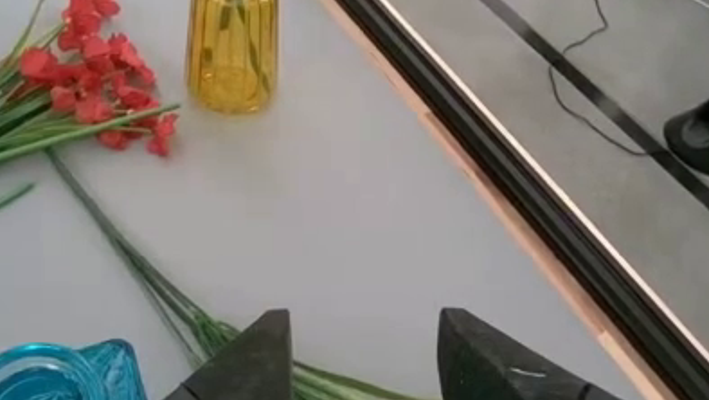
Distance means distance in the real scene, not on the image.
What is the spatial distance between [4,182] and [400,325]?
26.2 cm

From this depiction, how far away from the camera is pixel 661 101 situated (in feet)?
7.238

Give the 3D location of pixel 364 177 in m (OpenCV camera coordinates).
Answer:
(0.006, -0.015, 0.418)

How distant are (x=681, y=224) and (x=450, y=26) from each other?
40.70 inches

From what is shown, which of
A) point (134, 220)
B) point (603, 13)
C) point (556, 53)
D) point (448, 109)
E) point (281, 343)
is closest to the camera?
point (281, 343)

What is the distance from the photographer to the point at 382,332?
1.144 ft

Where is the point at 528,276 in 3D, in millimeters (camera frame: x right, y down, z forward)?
(114, 51, 396)

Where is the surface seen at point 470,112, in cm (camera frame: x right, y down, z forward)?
(8.7, -6.6, 46.1)

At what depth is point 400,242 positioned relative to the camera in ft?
1.282

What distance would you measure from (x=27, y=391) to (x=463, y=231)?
296 mm

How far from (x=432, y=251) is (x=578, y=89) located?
1.955 metres

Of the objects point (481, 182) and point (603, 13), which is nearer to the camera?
point (481, 182)

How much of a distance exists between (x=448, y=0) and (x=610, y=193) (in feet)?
3.231

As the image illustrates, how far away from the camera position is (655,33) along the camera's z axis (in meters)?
2.497

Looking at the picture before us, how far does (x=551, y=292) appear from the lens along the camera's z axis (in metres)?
0.392

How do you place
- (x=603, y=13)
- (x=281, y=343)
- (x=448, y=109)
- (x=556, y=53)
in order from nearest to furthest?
(x=281, y=343) < (x=448, y=109) < (x=556, y=53) < (x=603, y=13)

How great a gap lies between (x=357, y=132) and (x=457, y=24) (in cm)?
194.5

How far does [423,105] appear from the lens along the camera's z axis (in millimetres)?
476

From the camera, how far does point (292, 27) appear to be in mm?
499

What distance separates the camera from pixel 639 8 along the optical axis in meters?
2.596

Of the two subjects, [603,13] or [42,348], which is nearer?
[42,348]

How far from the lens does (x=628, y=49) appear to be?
2.381 m

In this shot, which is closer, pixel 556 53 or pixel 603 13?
pixel 556 53
